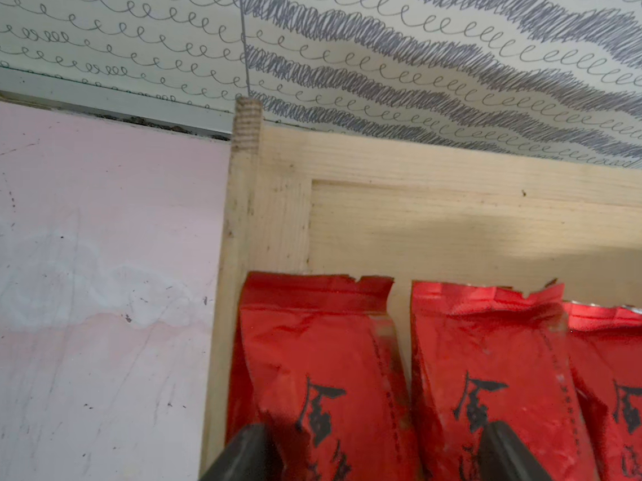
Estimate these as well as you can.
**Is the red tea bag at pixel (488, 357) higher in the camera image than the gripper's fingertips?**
Yes.

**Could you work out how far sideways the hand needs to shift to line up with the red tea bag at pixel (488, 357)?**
Roughly 3.3 cm to the right.

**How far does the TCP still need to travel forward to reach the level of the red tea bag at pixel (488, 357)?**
About 1.9 cm.

